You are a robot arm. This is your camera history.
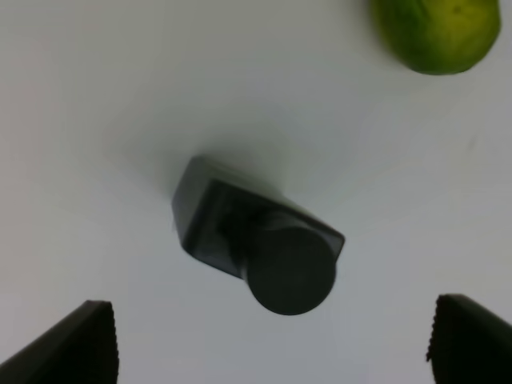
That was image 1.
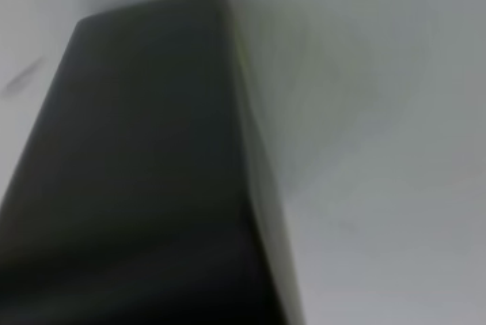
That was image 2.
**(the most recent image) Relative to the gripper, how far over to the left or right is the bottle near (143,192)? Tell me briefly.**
Roughly 2.0 cm left.

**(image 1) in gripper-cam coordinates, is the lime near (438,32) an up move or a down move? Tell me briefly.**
Up in the wrist-cam view.

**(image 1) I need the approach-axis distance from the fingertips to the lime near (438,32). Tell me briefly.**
Roughly 15.5 cm ahead of the tips.

